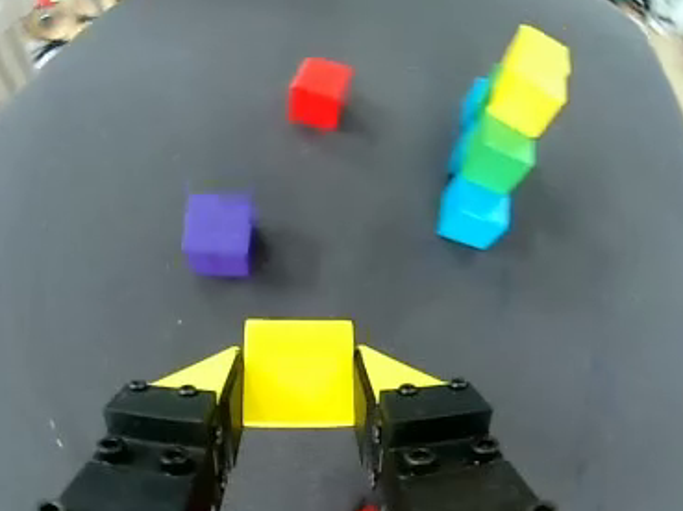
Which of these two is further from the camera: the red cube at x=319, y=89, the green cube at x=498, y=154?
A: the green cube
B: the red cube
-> B
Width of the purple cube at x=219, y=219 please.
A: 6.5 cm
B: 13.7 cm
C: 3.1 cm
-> C
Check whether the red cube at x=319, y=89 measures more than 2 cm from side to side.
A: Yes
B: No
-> A
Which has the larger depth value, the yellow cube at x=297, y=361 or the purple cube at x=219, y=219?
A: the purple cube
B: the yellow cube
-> A
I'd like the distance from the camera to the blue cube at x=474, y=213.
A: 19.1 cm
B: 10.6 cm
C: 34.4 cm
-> A
